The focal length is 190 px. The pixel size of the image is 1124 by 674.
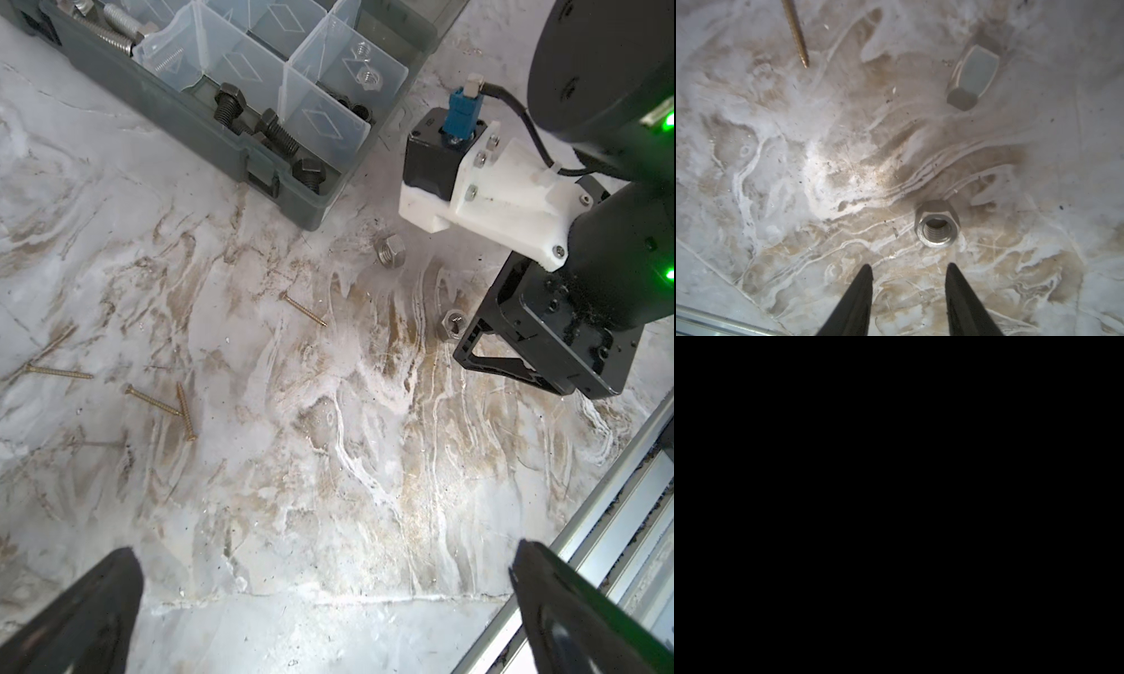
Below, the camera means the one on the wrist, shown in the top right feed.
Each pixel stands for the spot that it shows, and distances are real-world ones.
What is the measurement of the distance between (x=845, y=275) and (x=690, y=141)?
0.131 meters

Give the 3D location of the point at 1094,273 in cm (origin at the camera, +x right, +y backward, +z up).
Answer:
(12.5, -11.6, -6.4)

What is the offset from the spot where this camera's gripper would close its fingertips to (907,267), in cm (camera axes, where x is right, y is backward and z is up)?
(0.2, -4.2, -1.7)

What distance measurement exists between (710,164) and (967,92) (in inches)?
6.28

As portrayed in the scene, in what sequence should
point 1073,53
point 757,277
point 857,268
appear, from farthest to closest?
point 757,277, point 857,268, point 1073,53

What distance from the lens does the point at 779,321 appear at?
0.607ft

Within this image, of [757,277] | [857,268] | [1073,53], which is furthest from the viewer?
[757,277]

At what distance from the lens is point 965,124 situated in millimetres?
95

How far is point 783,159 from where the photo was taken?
4.67 inches

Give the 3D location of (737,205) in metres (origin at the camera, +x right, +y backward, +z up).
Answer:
(-0.112, -0.138, -0.024)

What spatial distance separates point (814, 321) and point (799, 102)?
18.0cm

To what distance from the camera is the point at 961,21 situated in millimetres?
80

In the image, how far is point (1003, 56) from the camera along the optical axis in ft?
0.269

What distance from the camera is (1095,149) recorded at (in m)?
0.090

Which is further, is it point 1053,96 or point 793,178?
point 793,178

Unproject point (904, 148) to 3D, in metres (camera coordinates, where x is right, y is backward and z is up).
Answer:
(0.003, -0.104, 0.010)

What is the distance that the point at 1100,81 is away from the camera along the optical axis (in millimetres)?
79

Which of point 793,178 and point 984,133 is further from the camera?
point 793,178

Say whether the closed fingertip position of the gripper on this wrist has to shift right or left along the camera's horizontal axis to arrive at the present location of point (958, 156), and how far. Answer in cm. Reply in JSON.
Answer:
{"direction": "right", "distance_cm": 2.8}

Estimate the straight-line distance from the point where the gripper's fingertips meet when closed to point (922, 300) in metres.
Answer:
0.072

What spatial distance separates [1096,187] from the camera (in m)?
0.096

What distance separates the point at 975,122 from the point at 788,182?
0.117m

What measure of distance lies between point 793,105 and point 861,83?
0.040m

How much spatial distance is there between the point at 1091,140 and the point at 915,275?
13.0 centimetres

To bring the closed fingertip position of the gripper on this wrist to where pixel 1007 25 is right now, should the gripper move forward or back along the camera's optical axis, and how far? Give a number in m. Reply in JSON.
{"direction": "back", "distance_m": 0.017}

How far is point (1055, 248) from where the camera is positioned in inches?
4.45

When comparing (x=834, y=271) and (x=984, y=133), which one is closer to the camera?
(x=984, y=133)
